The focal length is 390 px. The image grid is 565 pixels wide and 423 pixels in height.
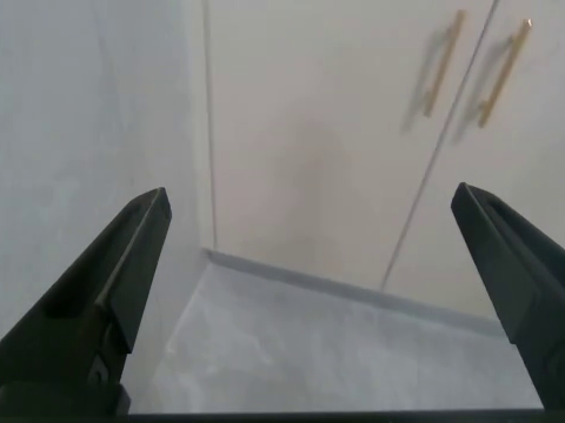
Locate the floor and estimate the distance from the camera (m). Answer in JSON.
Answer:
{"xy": [298, 351], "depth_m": 0.876}

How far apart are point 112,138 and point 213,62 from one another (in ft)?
0.762

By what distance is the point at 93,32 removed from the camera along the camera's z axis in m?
0.415

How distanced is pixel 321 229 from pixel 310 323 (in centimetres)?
27.2

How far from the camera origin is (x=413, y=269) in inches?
32.02

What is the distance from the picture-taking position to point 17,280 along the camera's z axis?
1.274ft

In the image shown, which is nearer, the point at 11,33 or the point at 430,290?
the point at 11,33

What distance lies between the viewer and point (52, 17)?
0.356 metres

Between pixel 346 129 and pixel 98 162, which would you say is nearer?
pixel 98 162

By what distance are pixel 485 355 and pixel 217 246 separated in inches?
27.59

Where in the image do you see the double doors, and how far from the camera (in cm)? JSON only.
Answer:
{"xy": [310, 129], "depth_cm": 66.5}

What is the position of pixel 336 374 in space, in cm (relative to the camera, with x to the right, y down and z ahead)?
(12.0, 36.9, 84.6)

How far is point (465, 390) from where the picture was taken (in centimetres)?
83.5

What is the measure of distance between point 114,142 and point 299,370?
0.623 meters

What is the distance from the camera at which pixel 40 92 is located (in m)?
0.364

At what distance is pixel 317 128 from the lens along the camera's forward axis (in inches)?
25.96

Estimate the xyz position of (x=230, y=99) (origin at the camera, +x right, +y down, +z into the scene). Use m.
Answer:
(-0.092, -0.196, 0.665)

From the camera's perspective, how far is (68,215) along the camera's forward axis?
0.443 meters

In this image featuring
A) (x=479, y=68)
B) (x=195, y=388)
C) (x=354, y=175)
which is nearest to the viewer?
(x=479, y=68)
